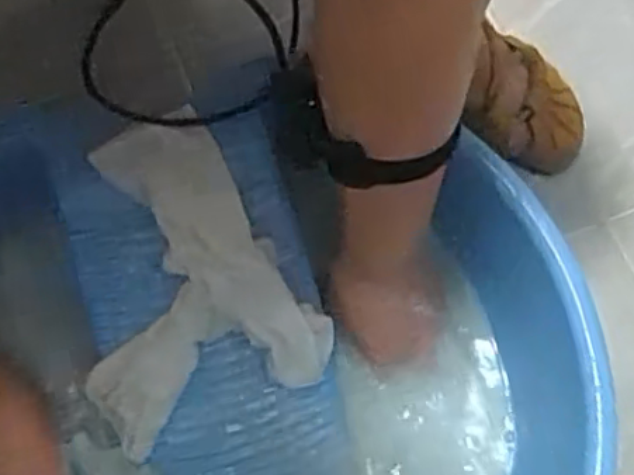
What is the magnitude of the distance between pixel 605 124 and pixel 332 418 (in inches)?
16.02

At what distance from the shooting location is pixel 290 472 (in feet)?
1.89

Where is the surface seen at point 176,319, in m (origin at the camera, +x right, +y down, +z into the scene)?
(-0.098, 0.057, 0.543)

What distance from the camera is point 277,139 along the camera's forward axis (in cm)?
54.7

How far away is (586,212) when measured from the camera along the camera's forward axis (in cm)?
73.2

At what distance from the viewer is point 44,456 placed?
1.796 ft

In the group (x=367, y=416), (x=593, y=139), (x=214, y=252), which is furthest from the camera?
(x=593, y=139)

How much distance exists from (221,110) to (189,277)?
11.7cm

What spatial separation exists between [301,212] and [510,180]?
14.5 centimetres

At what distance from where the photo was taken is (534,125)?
2.298 feet

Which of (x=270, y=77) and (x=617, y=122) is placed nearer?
(x=270, y=77)

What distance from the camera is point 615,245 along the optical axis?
28.26 inches

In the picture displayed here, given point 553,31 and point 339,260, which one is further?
point 553,31

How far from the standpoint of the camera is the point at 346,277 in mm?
561

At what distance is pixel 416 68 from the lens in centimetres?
39.6

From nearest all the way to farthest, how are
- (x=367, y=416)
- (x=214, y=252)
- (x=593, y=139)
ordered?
(x=214, y=252) → (x=367, y=416) → (x=593, y=139)

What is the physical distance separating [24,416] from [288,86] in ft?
0.97

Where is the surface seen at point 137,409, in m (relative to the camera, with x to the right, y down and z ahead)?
(-0.125, 0.120, 0.543)

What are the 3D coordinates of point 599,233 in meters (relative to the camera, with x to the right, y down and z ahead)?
(0.258, -0.003, 0.724)

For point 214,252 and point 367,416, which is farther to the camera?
point 367,416

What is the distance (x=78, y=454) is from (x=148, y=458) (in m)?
0.05

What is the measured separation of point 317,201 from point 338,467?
7.84 inches

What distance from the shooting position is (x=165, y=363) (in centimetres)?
54.4
